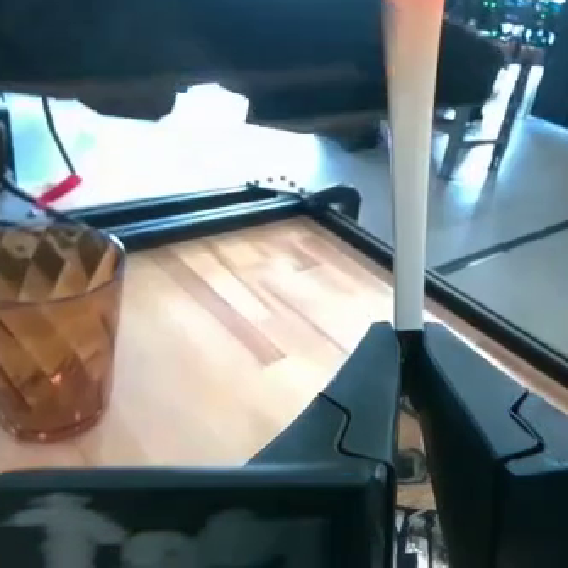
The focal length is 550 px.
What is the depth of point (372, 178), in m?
3.257
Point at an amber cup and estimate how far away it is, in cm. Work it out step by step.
Pixel: (34, 273)
Edge pixels: (36, 228), (36, 439)
Apparent span = 439 - 228 = 211 px
Actual span ≈ 12.8 cm
Depth = focal length × actual span / apparent span = 550 × 12.8 / 211 = 33.4 cm
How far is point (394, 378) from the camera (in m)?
0.081
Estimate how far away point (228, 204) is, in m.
0.651
